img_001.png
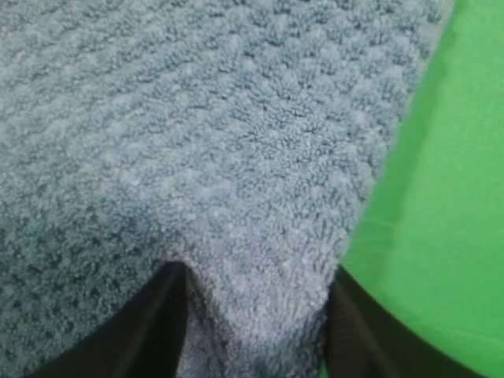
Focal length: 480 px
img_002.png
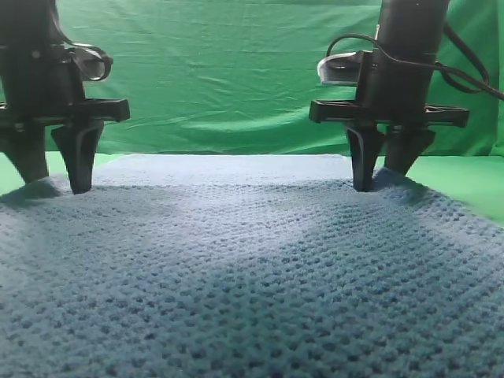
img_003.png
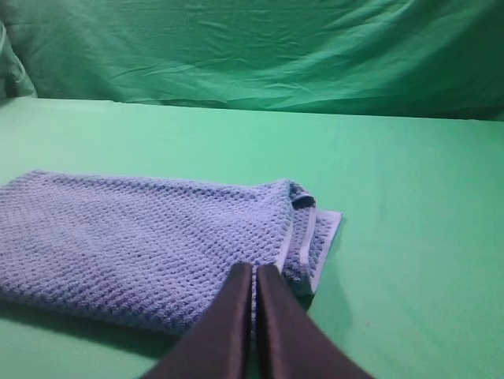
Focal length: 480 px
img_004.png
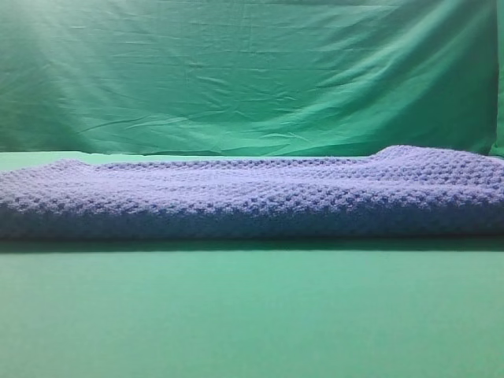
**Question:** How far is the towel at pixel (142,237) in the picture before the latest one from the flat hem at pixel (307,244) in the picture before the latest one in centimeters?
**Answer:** 15.3 centimeters or so.

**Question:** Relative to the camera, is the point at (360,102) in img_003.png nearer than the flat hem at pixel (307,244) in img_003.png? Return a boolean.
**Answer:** false

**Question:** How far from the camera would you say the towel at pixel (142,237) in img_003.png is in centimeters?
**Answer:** It's 44.4 centimeters away.

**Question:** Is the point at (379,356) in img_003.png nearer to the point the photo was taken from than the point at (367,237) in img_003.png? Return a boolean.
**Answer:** true

